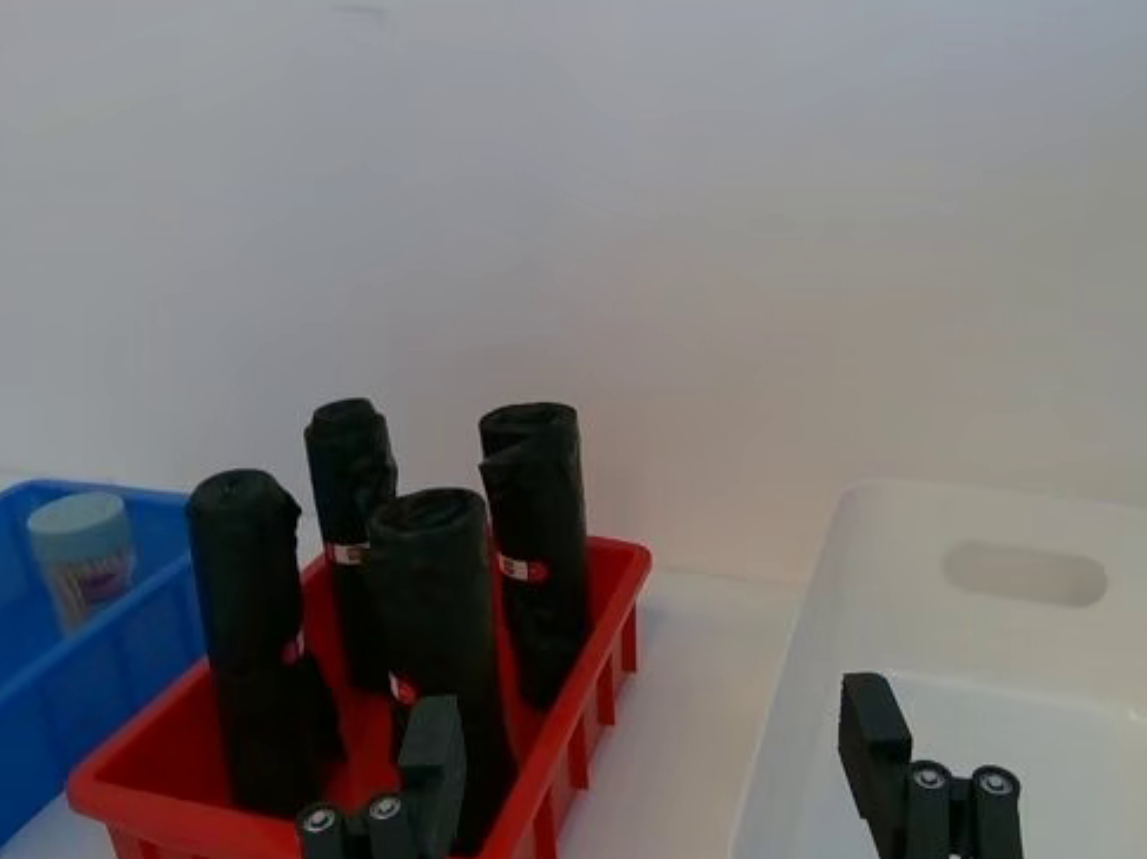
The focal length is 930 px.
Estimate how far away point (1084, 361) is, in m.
0.504
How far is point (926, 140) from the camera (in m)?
0.485
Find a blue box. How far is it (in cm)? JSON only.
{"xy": [45, 695], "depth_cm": 42.1}
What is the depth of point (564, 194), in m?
0.552
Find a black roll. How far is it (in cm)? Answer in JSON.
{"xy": [281, 728], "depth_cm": 39.7}
